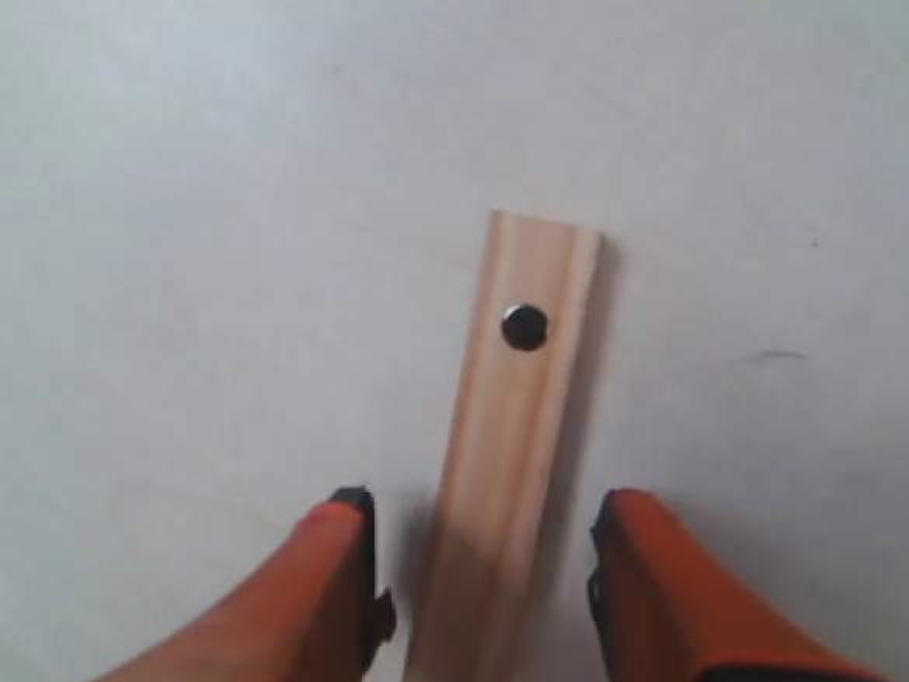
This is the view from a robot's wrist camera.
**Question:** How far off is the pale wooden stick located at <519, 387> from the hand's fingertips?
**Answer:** About 2.5cm straight-line.

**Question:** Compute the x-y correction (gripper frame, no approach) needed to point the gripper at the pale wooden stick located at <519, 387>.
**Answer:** The gripper should go 0.5cm to the right and 2.3cm up.

